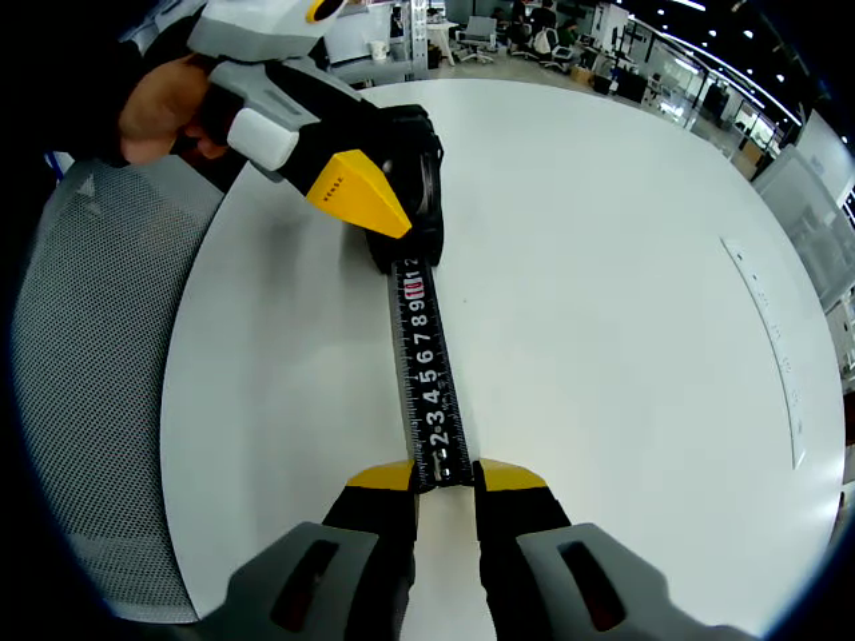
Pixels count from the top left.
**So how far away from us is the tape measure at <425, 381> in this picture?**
roughly 5.0 inches

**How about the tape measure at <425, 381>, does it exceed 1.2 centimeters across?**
yes

